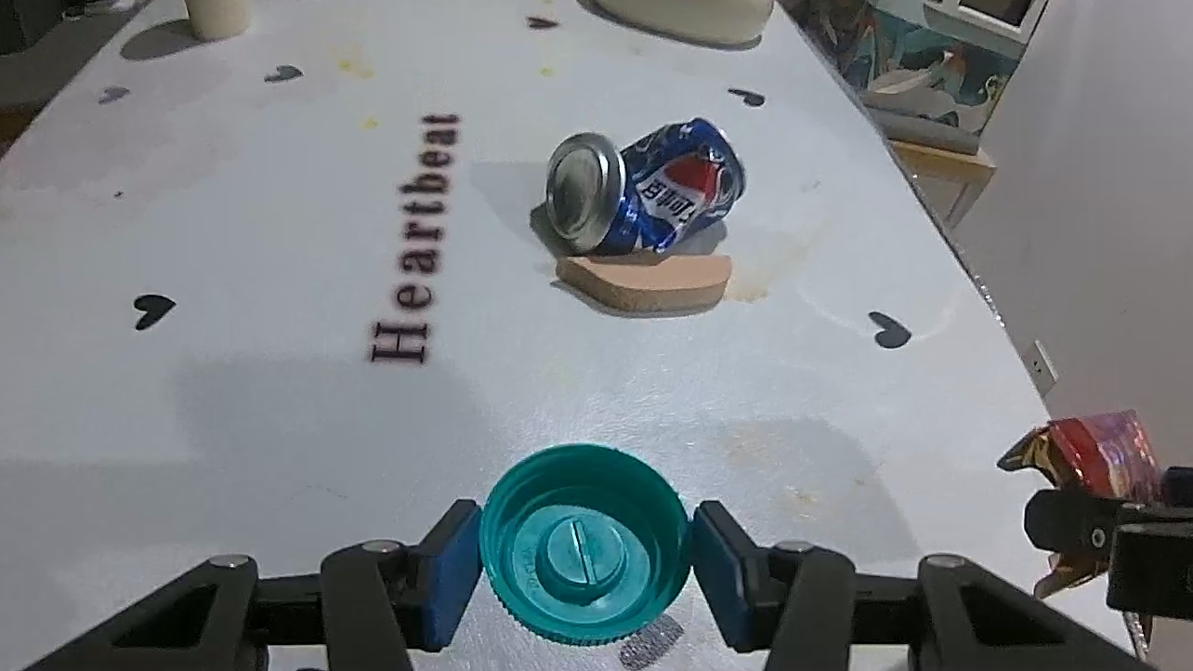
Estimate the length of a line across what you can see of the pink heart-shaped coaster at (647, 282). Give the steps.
Actual size ≈ 8.1 cm
Edge pixels: (568, 286), (729, 282)
Size in pixels = √((729 - 568)² + (286 - 282)²) = 161 px
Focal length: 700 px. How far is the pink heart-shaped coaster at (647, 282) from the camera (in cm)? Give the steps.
Distance from the camera = focal length · actual size / size in pixels = 700 · 8.1 / 161 = 35.2 cm
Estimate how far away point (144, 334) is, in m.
0.29
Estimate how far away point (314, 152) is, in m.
0.40
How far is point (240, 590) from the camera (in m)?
0.08
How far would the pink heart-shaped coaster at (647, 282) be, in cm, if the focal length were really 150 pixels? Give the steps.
Distance from the camera = focal length · actual size / size in pixels = 150 · 8.1 / 161 = 7.5 cm
